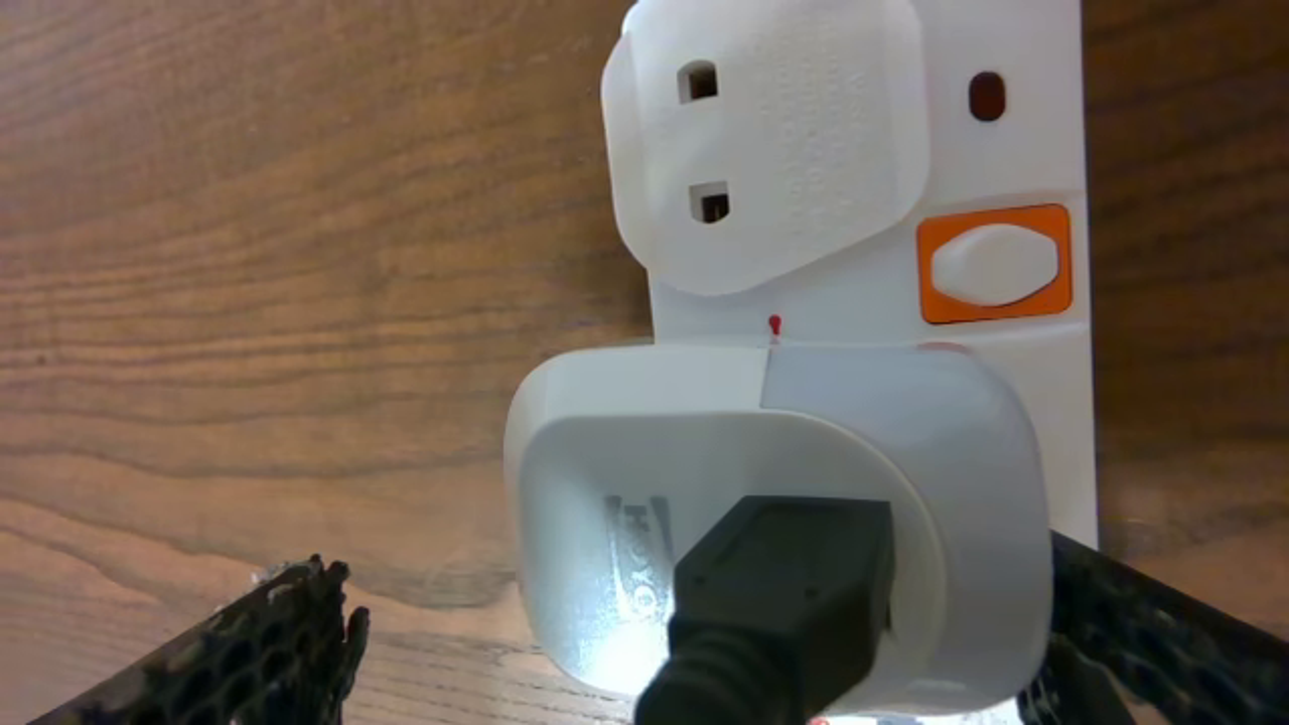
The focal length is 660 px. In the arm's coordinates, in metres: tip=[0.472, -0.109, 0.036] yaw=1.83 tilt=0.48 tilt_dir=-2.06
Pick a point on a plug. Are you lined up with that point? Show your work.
Plug: at (786, 574)
Spot straight below the gripper: (636, 599)
Offset right in the picture: about 0.026 m
Offset up in the picture: about 0.020 m
Picture right, in the arm's axes = (cos(yaw), sin(yaw)) = (cos(1.83), sin(1.83)) = (-0.256, 0.967)
Picture up, in the arm's axes = (-sin(yaw), cos(yaw)) = (-0.967, -0.256)
Move = offset right * picture right + offset up * picture up = 0.026 * (-0.256, 0.967) + 0.020 * (-0.967, -0.256) = (-0.026, 0.020) m
Target = tip + move = (0.472, -0.109) + (-0.026, 0.020) = (0.446, -0.089) m
Distance to move = sqrt((-0.026)^2 + 0.020^2) = 0.033 m
Lined up (within 0.02 m)? 0.033 >= 0.02, so no
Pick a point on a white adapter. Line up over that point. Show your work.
White adapter: at (848, 131)
Spot straight below the gripper: (636, 599)
Offset right in the picture: about 0.026 m
Offset up in the picture: about 0.067 m
Picture right, in the arm's axes = (cos(yaw), sin(yaw)) = (cos(1.83), sin(1.83)) = (-0.256, 0.967)
Picture up, in the arm's axes = (-sin(yaw), cos(yaw)) = (-0.967, -0.256)
Move = offset right * picture right + offset up * picture up = 0.026 * (-0.256, 0.967) + 0.067 * (-0.967, -0.256) = (-0.071, 0.008) m
Target = tip + move = (0.472, -0.109) + (-0.071, 0.008) = (0.401, -0.101) m
Distance to move = sqrt((-0.071)^2 + 0.008^2) = 0.071 m
Already lined up (within 0.02 m)? 0.071 >= 0.02, so no
